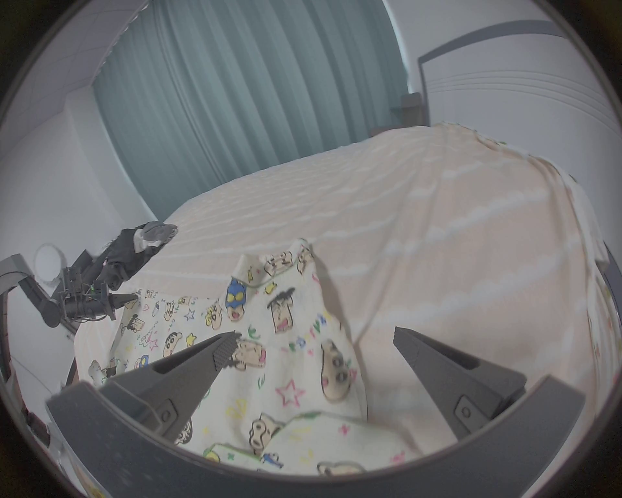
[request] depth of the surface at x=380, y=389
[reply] about 110 mm
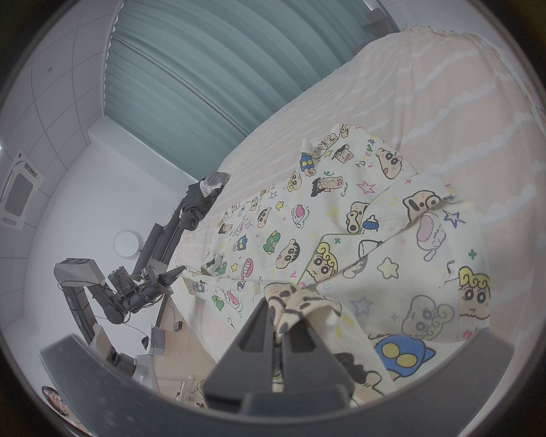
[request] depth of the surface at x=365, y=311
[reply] about 112 mm
